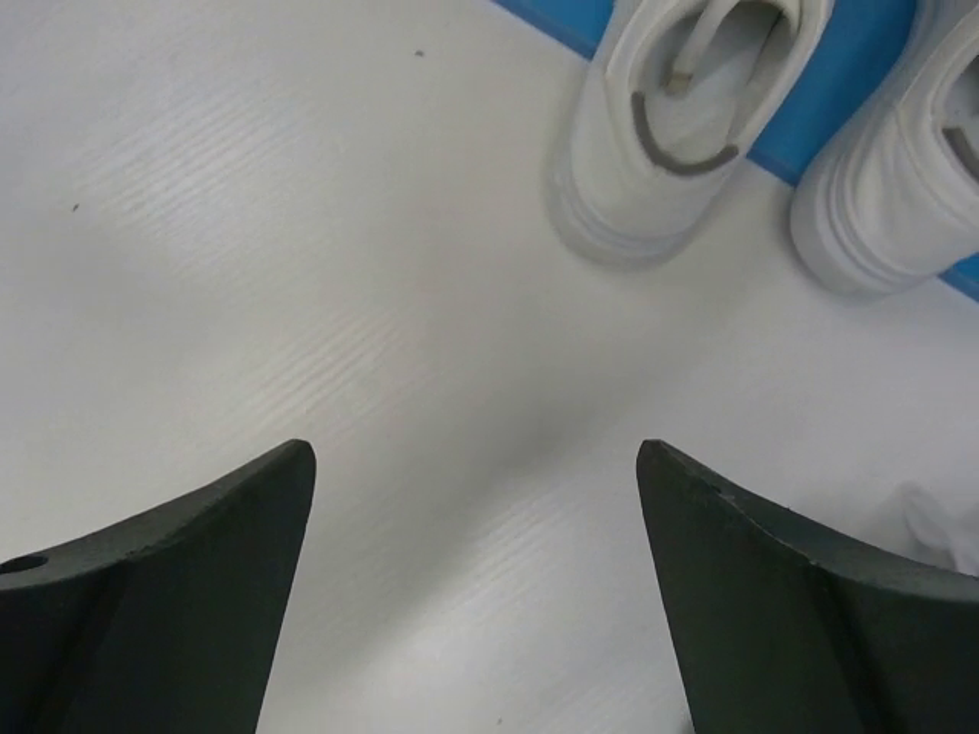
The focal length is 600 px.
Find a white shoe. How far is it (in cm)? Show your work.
Position in the image: (689, 80)
Edges: (586, 76), (751, 144)
Size in the image = √((751 - 586)² + (144 - 76)²) = 178 px
Real size ≈ 6.9 cm
Distance = focal length · real size / size in the image = 600 · 6.9 / 178 = 23.3 cm
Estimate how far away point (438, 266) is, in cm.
27.9
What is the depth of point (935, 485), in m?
0.290
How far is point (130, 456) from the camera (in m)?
0.270
